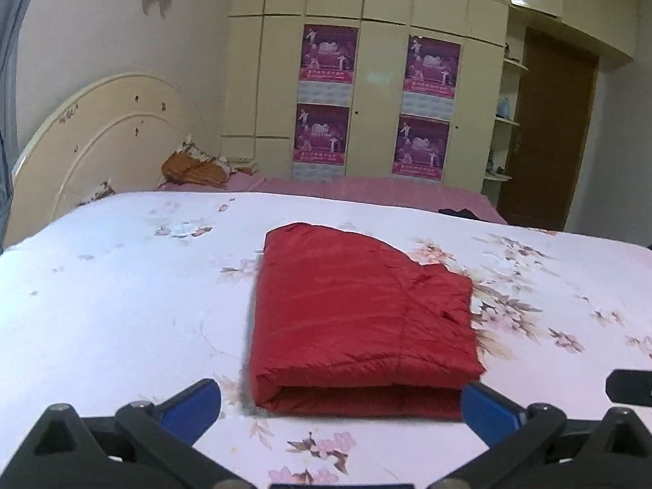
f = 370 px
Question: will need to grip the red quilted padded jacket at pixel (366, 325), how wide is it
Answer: 23.3 centimeters

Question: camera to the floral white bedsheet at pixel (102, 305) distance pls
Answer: 43.3 centimeters

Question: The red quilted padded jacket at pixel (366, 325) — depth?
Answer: 33.9 centimeters

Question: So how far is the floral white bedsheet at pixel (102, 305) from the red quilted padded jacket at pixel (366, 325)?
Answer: 36.5 centimeters

